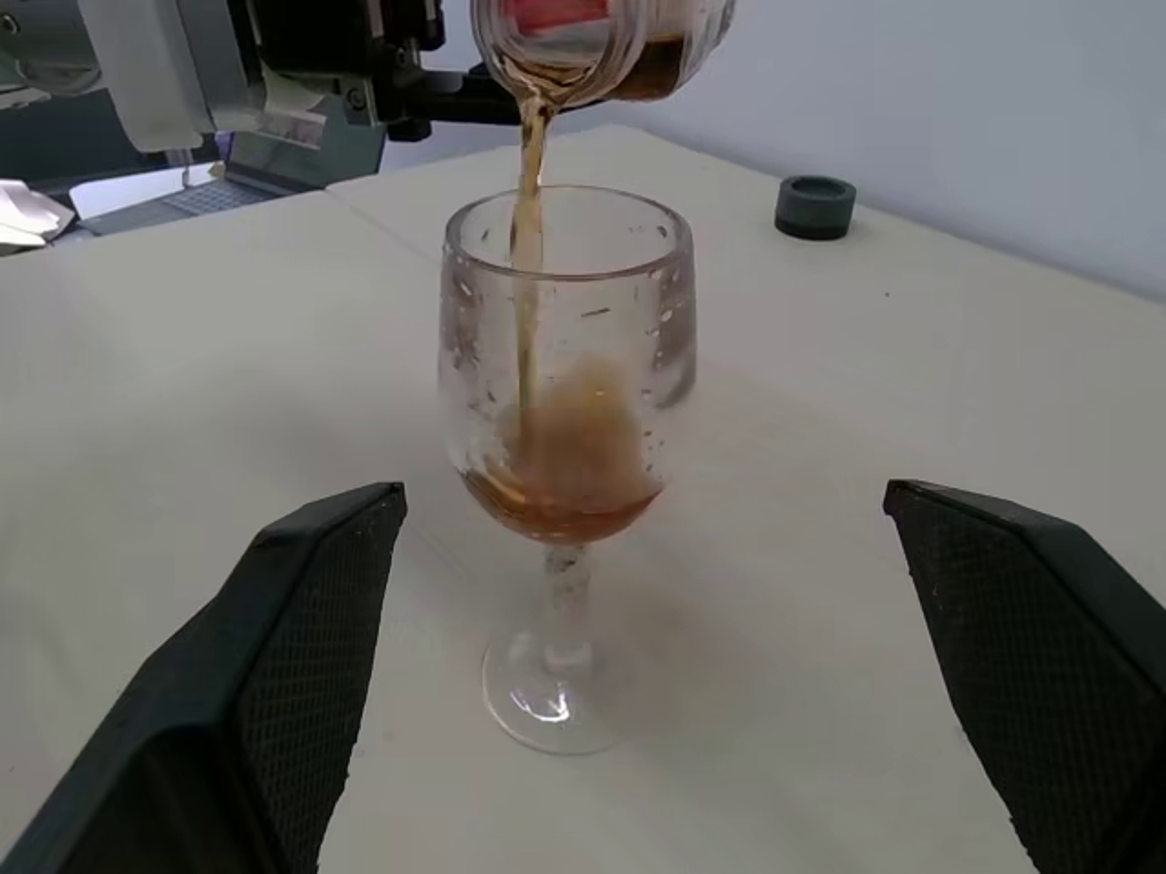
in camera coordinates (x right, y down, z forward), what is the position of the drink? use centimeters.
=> [-0.4, 1.1, 18.8]
